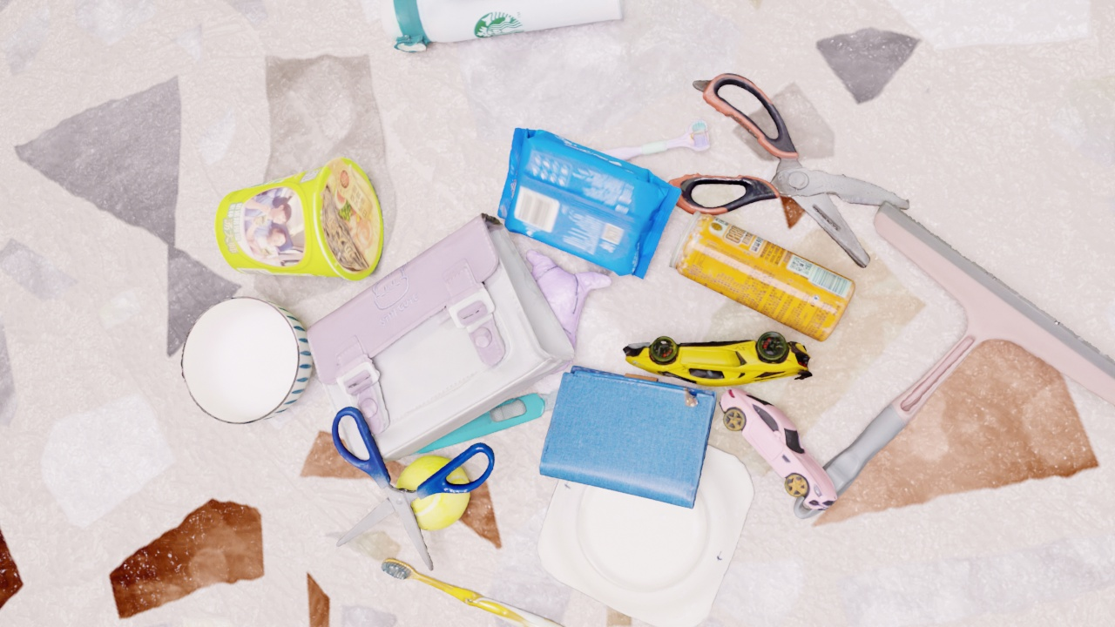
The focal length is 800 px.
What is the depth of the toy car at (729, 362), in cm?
67.2
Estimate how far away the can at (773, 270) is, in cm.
67.8
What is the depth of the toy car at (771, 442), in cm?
65.1
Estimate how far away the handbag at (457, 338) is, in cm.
68.1
